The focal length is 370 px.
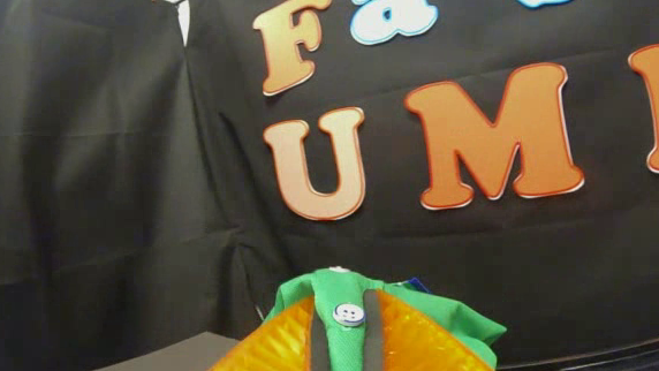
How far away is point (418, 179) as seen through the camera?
2.867 feet

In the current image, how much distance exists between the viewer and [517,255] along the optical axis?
76.3 cm

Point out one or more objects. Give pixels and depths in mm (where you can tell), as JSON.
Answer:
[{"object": "white button", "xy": [350, 313]}, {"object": "black cloth wall", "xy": [37, 173], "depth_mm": 735}, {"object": "green cloth garment", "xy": [447, 323]}]

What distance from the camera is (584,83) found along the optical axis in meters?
0.646

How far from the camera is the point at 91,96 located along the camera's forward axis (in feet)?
2.965

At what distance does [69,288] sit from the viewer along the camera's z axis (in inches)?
29.56

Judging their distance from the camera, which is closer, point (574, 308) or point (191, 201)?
point (574, 308)

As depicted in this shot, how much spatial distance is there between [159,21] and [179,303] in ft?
3.688

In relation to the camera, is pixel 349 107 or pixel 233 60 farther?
pixel 233 60

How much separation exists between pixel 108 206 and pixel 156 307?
354mm

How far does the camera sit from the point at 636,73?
0.574 meters

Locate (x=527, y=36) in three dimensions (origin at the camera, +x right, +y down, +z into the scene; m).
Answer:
(0.459, -0.381, 0.702)

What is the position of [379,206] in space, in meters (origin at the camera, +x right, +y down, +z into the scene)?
(0.126, 0.064, 0.938)

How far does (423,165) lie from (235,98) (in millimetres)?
691

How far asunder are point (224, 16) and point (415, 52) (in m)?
0.768

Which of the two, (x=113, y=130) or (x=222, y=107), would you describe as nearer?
(x=113, y=130)

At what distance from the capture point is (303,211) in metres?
1.069

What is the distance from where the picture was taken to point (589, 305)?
2.213 ft
